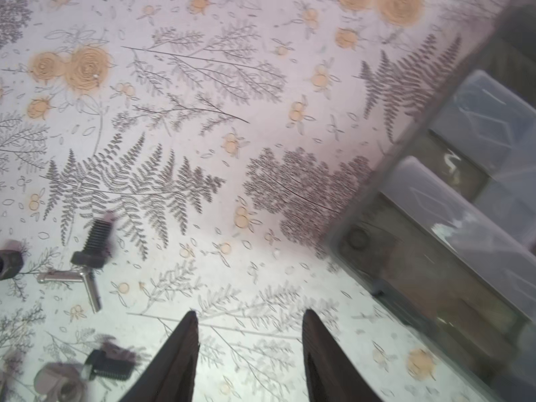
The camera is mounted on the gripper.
Drag the black bolt near <90, 257> horizontally toward the nearest side edge of the frame. Which of its sides is at the front, left or right?
left
If the black hex nut near <3, 263> tows the black bolt near <90, 257> behind it, which way is the pair heading in the image, right or left?
left
If someone wants the gripper to touch the black hex nut near <3, 263>, which way, left or right, should they move it in the camera's view?
left
Someone facing the camera is told to glance toward the grey organiser box near <454, 236>. With 12 o'clock straight ahead, should they glance nearer 9 o'clock or 3 o'clock?
9 o'clock
